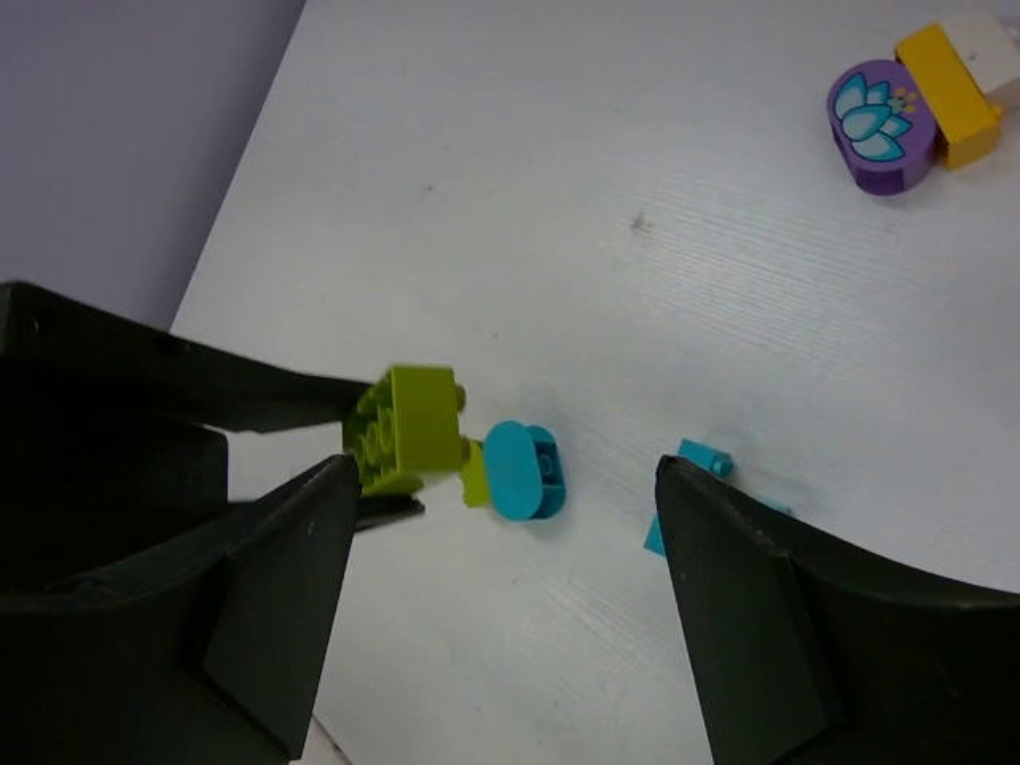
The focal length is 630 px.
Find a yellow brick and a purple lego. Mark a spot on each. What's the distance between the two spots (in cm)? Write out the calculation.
Yellow brick: at (968, 120), depth ≈ 28.9 cm
Purple lego: at (880, 115), depth ≈ 31.0 cm
Gap across the image ≈ 3.0 cm
Depth gap = 31.0 - 28.9 = 2.1 cm
Total distance = √(gap across the image² + depth gap²) = √(3.0² + 2.1²) = 3.7 cm
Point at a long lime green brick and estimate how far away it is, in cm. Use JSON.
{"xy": [402, 434], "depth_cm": 17.5}
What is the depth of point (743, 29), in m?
0.390
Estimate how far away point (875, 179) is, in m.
0.320
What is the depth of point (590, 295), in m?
0.417
